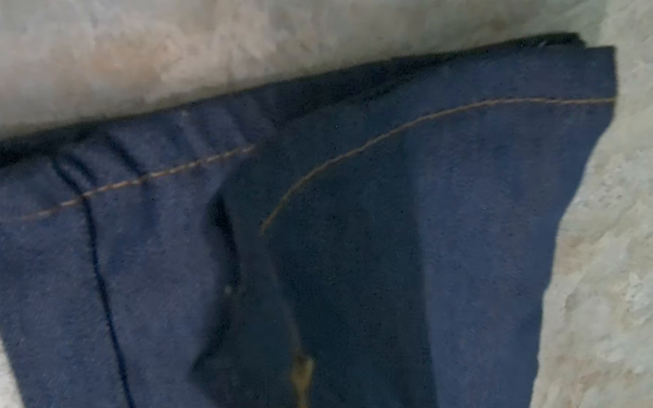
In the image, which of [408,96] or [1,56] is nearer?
[1,56]

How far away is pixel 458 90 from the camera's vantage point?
136mm

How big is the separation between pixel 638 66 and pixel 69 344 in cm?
18.7

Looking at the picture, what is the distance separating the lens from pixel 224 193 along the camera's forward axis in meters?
0.12

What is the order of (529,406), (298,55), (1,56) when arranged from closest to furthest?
(1,56)
(298,55)
(529,406)

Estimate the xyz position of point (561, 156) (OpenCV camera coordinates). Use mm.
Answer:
(78, -15, 160)

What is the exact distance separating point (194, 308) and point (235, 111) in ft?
0.16

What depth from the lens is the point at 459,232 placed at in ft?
0.52

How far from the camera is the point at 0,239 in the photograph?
0.11 m

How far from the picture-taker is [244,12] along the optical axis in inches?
4.29

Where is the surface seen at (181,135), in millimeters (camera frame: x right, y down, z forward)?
(-32, -14, 114)

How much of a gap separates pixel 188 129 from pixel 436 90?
65mm

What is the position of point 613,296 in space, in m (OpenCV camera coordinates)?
(0.132, 0.040, 0.223)

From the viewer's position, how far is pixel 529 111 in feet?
0.48

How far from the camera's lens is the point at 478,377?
196mm

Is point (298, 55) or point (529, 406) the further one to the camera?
point (529, 406)

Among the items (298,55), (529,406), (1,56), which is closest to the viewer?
(1,56)

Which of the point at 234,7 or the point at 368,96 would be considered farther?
the point at 368,96

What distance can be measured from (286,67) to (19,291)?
7.4 centimetres

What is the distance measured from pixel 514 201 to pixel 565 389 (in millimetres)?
131

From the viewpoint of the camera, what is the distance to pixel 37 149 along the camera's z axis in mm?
105

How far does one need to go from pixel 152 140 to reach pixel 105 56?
0.72 inches

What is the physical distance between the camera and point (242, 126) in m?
0.12
